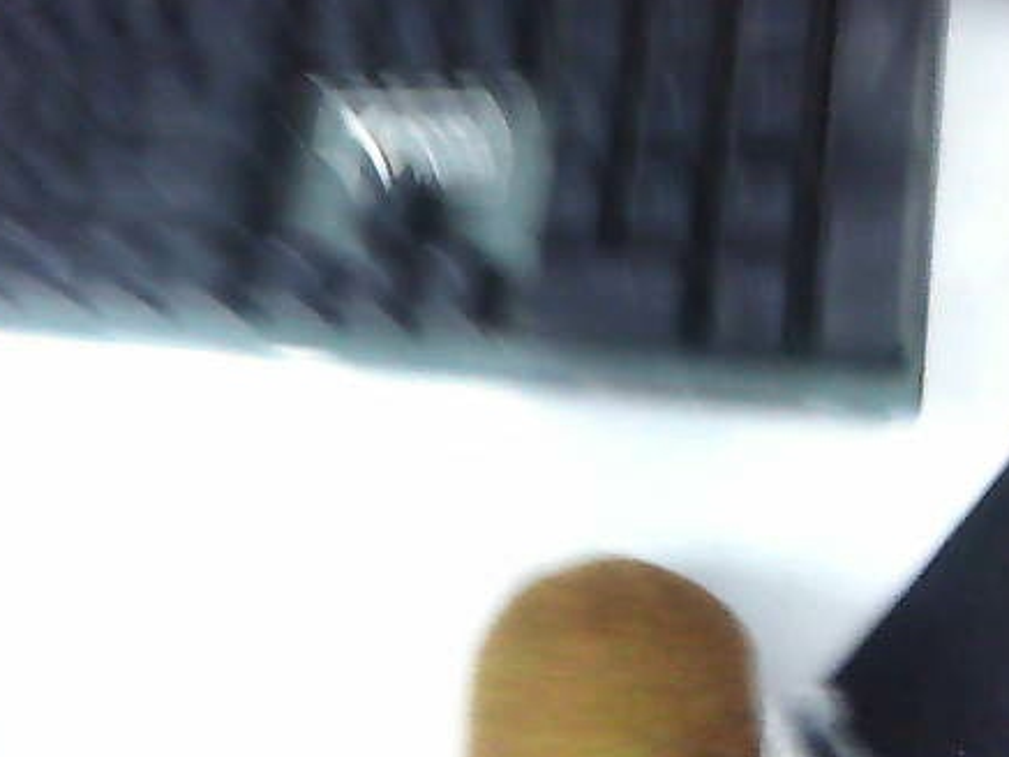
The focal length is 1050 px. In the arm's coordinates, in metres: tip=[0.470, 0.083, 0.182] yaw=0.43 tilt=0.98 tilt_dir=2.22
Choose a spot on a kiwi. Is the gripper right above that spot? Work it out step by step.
Kiwi: at (610, 711)
Going straight down, the gripper lands at: (576, 739)
Error right in the picture: about 0.005 m
Error up in the picture: about 0.004 m
Picture right, in the arm's axes = (cos(yaw), sin(yaw)) = (cos(0.43), sin(0.43)) = (0.909, 0.417)
Picture up, in the arm's axes = (-sin(yaw), cos(yaw)) = (-0.417, 0.909)
Move = error right * picture right + error up * picture up = 0.005 * (0.909, 0.417) + 0.004 * (-0.417, 0.909) = (0.003, 0.006) m
Goal = tip + move = (0.470, 0.083) + (0.003, 0.006) = (0.473, 0.089) m
Distance to move = sqrt(0.003^2 + 0.006^2) = 0.007 m
Lined up (within 0.02 m)? 0.007 < 0.02, so yes
